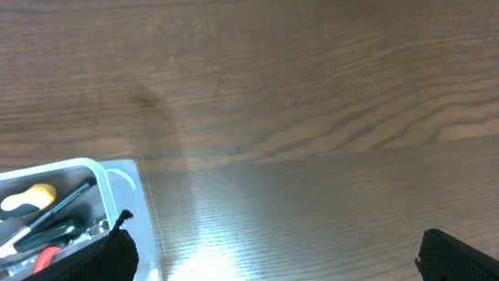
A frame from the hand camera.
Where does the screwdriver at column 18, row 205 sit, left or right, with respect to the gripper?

Left

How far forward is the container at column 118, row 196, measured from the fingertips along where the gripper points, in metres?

0.220 metres

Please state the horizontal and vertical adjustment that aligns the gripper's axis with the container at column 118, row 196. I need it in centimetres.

18.7 centimetres left / 12.9 centimetres down

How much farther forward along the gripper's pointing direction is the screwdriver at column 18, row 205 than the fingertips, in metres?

0.185 metres

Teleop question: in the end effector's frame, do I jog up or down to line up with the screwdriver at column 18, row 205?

Down

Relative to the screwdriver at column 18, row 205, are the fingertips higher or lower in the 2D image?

Lower

